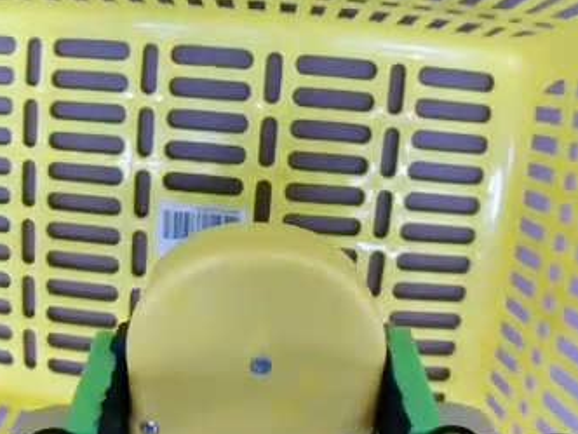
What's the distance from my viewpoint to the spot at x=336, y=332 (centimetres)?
12.3 cm
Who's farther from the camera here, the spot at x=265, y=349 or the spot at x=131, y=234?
the spot at x=131, y=234
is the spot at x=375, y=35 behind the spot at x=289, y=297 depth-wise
yes
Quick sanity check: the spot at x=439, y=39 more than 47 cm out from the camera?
no
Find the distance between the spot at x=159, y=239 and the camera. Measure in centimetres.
27.9 cm
